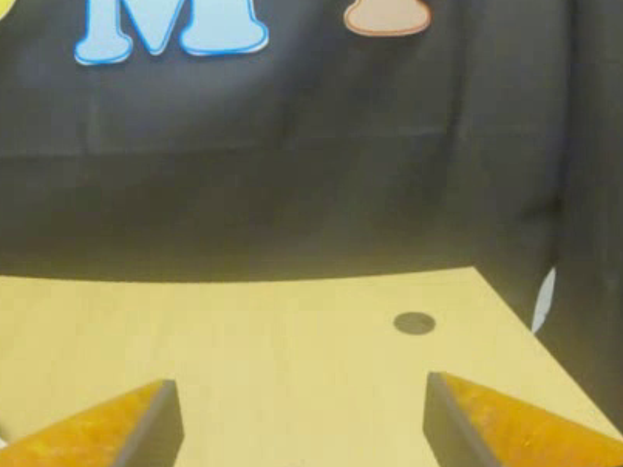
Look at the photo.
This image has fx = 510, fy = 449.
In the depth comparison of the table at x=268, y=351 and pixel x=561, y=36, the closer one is the table at x=268, y=351.
